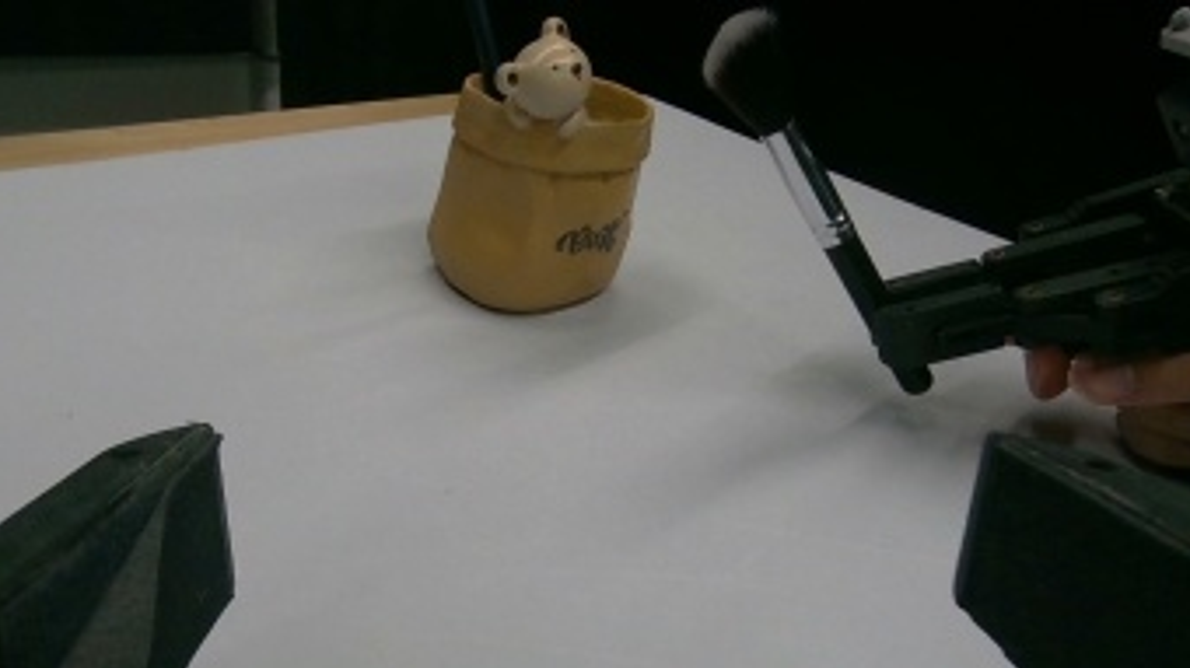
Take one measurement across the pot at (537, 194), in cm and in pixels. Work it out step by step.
Physical size ≈ 7.4 cm
Edge pixels: (449, 147), (634, 189)
Apparent size = sqrt((634 - 449)^2 + (189 - 147)^2) = 190 px
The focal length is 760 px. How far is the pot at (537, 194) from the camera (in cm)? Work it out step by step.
Distance = focal length * physical size / apparent size = 760 * 7.4 / 190 = 29.6 cm
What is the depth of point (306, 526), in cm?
20.4
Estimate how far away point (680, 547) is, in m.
0.221
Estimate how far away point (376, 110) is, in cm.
55.4
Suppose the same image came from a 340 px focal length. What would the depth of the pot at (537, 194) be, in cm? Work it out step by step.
Distance = focal length * physical size / apparent size = 340 * 7.4 / 190 = 13.2 cm
